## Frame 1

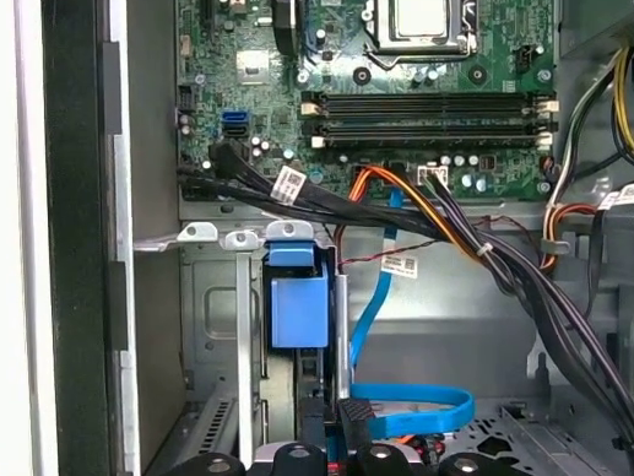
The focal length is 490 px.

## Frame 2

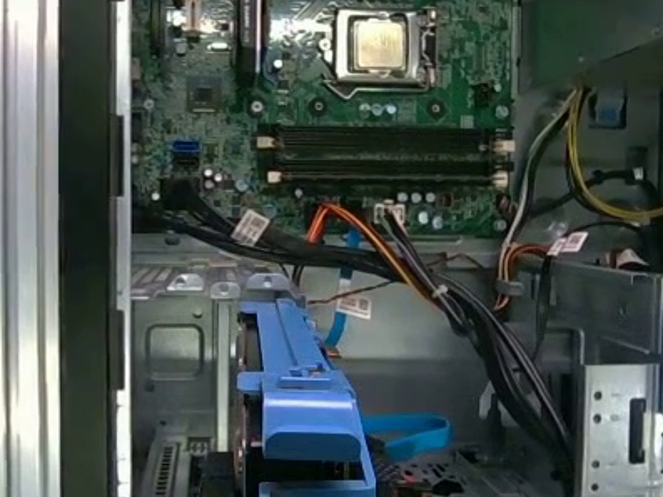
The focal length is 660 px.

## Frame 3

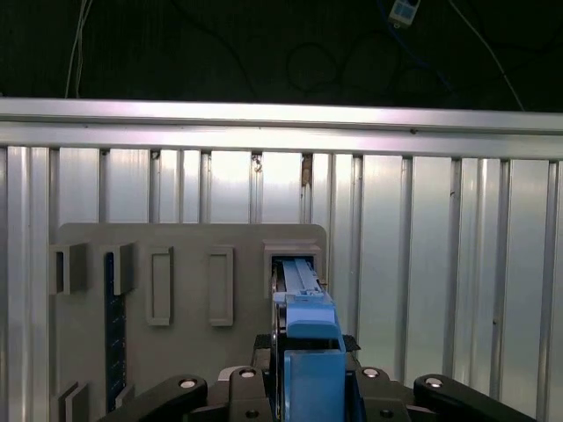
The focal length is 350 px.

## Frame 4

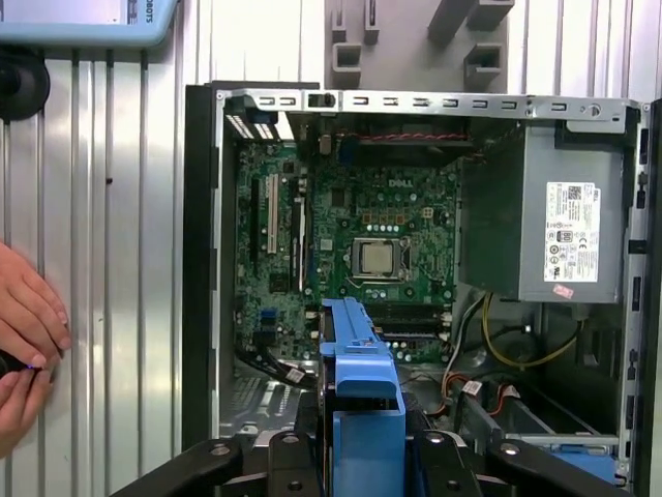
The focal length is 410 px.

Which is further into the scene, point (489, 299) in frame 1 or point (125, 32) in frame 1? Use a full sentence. Between point (489, 299) in frame 1 and point (125, 32) in frame 1, the object deeper in the scene is point (489, 299) in frame 1.
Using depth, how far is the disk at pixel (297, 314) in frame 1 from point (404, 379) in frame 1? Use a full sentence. The real-world distance between the disk at pixel (297, 314) in frame 1 and point (404, 379) in frame 1 is approximately 194 millimetres.
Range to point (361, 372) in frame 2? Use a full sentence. In camera coordinates, point (361, 372) in frame 2 has a depth of 452 millimetres.
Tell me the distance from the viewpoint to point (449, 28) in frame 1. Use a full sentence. From where the picture was taken, point (449, 28) in frame 1 is about 312 millimetres away.
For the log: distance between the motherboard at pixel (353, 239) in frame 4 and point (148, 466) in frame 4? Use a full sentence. A string stretched from the motherboard at pixel (353, 239) in frame 4 to point (148, 466) in frame 4 would measure 365 millimetres.
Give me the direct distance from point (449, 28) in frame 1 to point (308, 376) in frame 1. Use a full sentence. The distance of point (449, 28) in frame 1 from point (308, 376) in frame 1 is about 241 millimetres.
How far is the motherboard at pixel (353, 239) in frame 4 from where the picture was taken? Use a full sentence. From the lens, the motherboard at pixel (353, 239) in frame 4 is about 461 millimetres away.
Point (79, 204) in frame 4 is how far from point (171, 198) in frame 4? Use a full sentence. The distance of point (171, 198) in frame 4 from point (79, 204) in frame 4 is about 109 millimetres.
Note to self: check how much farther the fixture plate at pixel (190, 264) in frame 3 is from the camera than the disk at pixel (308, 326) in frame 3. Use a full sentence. The depth of the fixture plate at pixel (190, 264) in frame 3 exceeds that of the disk at pixel (308, 326) in frame 3 by 138 millimetres.
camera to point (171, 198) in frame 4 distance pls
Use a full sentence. The estimated depth of point (171, 198) in frame 4 from the camera is 481 millimetres.
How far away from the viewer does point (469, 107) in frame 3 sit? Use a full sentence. Looking through the camera, point (469, 107) in frame 3 is about 1118 millimetres away.
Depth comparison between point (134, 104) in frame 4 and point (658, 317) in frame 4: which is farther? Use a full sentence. For point (134, 104) in frame 4 versus point (658, 317) in frame 4, the deeper object is point (134, 104) in frame 4.
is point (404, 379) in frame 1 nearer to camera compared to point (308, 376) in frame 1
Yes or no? no
